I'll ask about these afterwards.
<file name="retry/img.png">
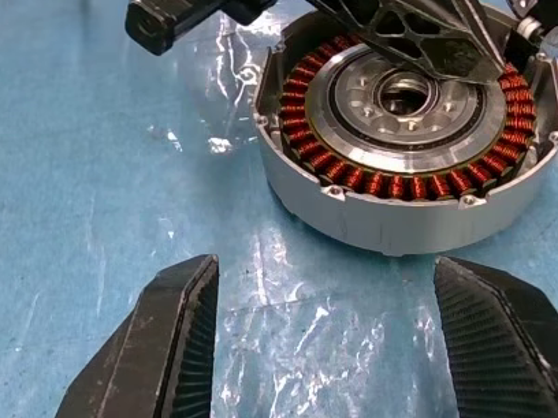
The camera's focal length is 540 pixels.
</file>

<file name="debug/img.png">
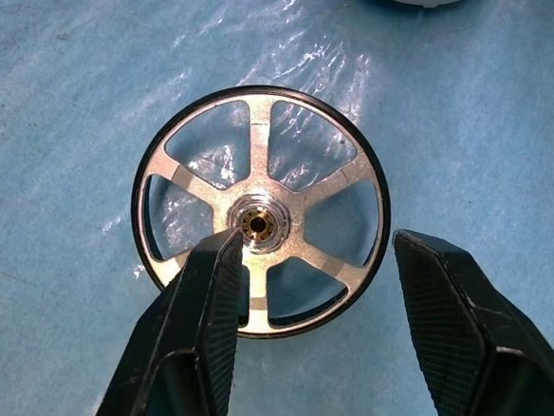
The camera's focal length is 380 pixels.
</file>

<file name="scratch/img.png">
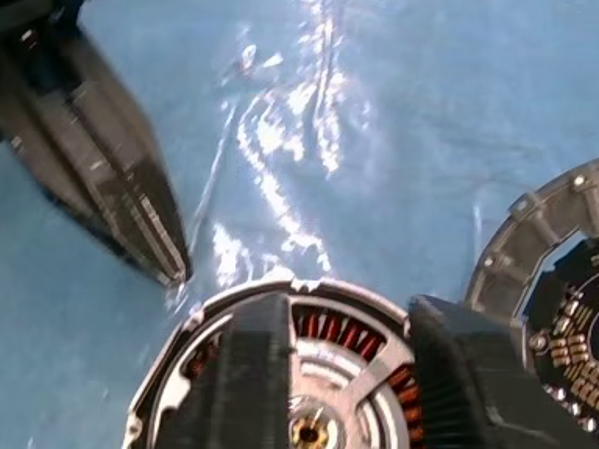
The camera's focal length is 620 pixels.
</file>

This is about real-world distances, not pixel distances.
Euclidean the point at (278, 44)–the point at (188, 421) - 24.2 cm
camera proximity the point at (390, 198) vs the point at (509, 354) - The point at (509, 354)
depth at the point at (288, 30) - 29.3 cm
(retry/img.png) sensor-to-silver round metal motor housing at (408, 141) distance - 15.4 cm
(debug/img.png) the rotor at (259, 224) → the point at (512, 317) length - 7.1 cm
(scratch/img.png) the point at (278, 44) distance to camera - 28.8 cm
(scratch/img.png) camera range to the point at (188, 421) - 7.0 cm
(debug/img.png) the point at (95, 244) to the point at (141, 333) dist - 8.6 cm
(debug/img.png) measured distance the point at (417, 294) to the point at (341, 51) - 10.7 cm
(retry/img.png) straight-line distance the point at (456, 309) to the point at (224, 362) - 8.0 cm
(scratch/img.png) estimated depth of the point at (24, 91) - 15.6 cm
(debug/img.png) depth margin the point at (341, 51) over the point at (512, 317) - 8.9 cm
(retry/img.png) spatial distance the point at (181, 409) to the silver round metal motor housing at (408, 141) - 10.9 cm
